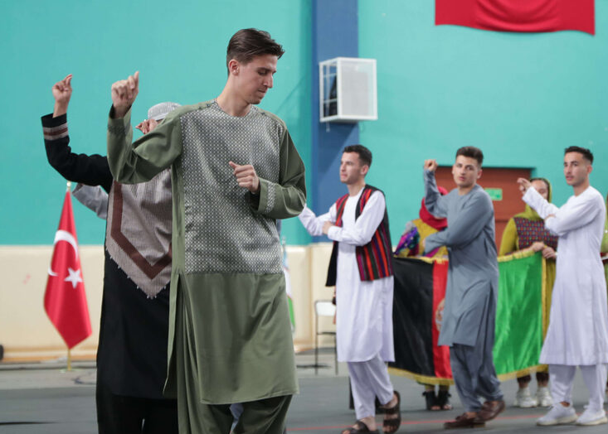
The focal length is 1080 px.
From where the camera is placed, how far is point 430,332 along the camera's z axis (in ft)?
24.0

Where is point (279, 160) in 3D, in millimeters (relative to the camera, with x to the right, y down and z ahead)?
(-83, -197, 3738)

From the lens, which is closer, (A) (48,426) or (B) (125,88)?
(B) (125,88)

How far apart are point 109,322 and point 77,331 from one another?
5.69m

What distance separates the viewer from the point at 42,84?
11.4 m

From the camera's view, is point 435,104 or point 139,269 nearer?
point 139,269

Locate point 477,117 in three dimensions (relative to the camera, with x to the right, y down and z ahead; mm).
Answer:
(2157, -1244, 13319)

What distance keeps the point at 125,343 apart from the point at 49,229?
7541 millimetres

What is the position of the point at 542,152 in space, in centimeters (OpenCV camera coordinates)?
(306, -82, 1367)

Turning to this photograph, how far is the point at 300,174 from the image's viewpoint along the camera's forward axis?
3.82 metres

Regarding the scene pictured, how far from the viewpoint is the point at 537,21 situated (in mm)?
13665

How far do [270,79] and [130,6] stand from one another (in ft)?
28.2

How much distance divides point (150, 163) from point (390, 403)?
3036 millimetres

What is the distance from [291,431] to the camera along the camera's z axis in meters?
6.22

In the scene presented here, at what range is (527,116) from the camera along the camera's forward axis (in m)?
13.6

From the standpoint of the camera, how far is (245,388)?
348cm

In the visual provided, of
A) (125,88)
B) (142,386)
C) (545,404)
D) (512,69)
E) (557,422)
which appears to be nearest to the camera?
(125,88)

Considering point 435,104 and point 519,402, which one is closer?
point 519,402

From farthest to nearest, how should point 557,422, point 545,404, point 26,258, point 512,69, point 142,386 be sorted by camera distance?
1. point 512,69
2. point 26,258
3. point 545,404
4. point 557,422
5. point 142,386

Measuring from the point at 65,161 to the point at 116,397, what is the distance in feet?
3.06

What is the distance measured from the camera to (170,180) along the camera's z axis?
4.20m

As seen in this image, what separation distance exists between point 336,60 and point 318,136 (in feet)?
2.96

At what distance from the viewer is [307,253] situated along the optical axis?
12.3 m
